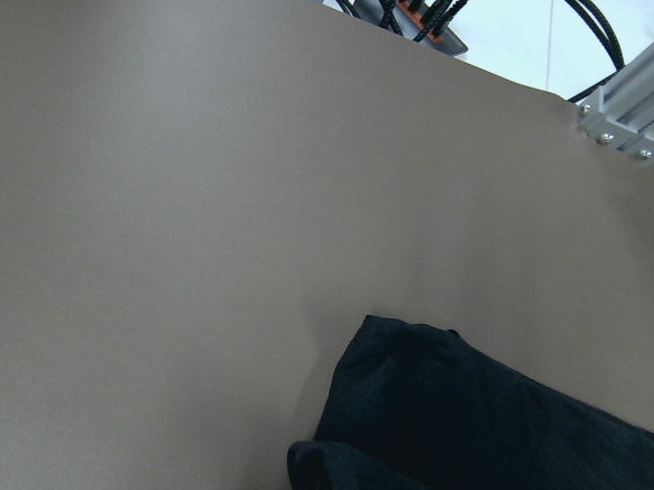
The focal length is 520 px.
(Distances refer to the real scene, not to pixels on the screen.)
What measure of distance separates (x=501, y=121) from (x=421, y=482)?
250 millimetres

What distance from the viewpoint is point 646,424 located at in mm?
309

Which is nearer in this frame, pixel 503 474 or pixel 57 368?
pixel 57 368

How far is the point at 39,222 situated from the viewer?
0.263 m

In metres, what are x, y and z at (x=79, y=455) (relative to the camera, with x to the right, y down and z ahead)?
(-0.108, 0.092, 0.226)

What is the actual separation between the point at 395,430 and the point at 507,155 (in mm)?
207

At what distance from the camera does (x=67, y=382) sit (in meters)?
0.236

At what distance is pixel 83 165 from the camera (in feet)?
0.926

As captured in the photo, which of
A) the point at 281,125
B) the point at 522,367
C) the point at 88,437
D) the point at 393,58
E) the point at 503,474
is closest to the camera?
the point at 88,437

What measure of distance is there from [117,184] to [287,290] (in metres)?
0.109

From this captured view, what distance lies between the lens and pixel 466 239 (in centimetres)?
32.9

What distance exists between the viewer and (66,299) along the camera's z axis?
9.88 inches

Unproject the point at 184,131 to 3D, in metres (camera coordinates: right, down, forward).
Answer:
(-0.084, -0.067, 0.308)

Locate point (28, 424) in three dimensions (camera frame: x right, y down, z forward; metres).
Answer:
(-0.130, 0.078, 0.225)

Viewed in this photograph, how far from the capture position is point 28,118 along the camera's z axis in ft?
0.935

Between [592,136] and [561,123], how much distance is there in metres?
0.024

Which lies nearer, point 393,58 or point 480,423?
point 480,423

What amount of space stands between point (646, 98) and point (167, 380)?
0.341 m

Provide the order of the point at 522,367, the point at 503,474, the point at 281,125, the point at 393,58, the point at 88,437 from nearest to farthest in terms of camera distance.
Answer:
the point at 88,437
the point at 503,474
the point at 522,367
the point at 281,125
the point at 393,58

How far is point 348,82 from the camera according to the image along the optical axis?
0.358 meters

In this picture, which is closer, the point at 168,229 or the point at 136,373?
the point at 136,373

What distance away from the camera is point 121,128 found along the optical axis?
0.977 ft

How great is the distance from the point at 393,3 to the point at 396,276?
0.714 feet
